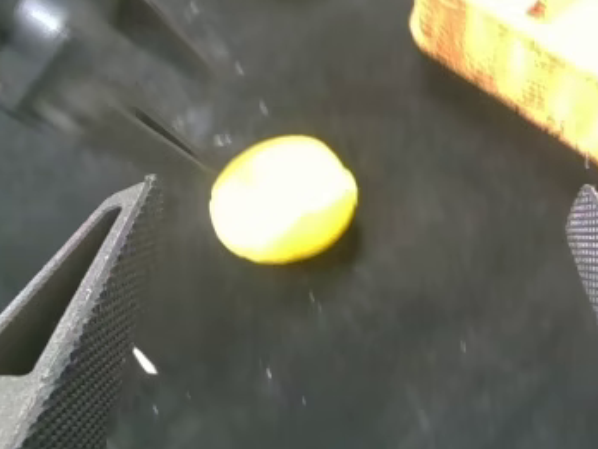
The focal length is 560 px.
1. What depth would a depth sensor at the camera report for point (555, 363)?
Maybe 28.5 centimetres.
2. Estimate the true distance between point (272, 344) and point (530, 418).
Best guess: 14.2 centimetres.
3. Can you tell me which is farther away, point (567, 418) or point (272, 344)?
It's point (272, 344).
